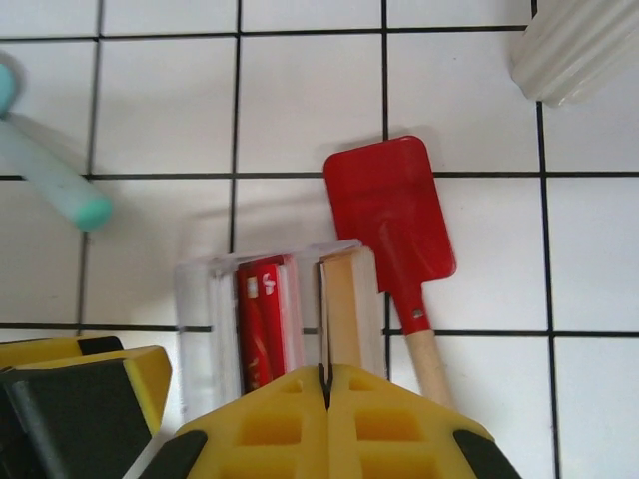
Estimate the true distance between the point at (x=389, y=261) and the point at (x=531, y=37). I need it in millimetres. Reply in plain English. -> Measured point to point, the point at (x=389, y=261) and the point at (x=531, y=37) are 157mm apart.
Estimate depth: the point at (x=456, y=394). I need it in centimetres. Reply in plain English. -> The distance from the camera to the point at (x=456, y=394) is 23.9cm.
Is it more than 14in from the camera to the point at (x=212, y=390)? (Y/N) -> N.
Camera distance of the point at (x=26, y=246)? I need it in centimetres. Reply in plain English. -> Seen from the camera, the point at (x=26, y=246) lies at a depth of 26.2cm.
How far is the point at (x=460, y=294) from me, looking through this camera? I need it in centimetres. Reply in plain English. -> Along the camera's viewing axis, the point at (x=460, y=294) is 24.5cm out.
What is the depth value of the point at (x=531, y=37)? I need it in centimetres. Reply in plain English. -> The range from the camera to the point at (x=531, y=37) is 23.1cm.
